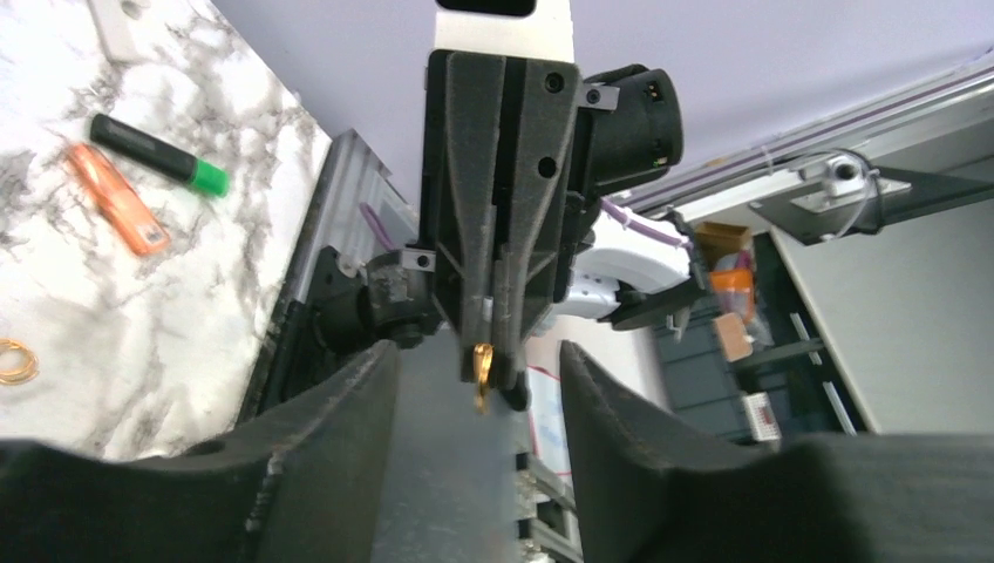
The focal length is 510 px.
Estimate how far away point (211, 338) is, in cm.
41.0
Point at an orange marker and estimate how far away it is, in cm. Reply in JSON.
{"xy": [126, 211], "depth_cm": 36.3}
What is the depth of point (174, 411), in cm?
36.4
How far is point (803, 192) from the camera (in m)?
0.799
